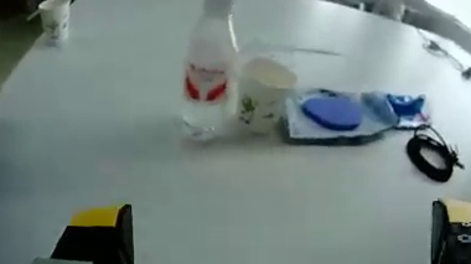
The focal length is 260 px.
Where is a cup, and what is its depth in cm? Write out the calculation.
Location: (267, 83)
Edge pixels: (247, 127), (274, 60)
Span in the image = √((274 - 247)² + (127 - 60)²) = 72 px
Real span ≈ 9.7 cm
Depth = focal length × real span / span in the image = 260 × 9.7 / 72 = 35.0 cm
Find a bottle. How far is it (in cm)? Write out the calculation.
Location: (208, 73)
Edge pixels: (185, 63), (234, 68)
Span in the image = √((234 - 185)² + (68 - 63)²) = 49 px
Real span ≈ 5.2 cm
Depth = focal length × real span / span in the image = 260 × 5.2 / 49 = 27.6 cm
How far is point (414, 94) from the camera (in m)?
0.609
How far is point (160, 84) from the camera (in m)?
0.379
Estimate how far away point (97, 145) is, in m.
0.254
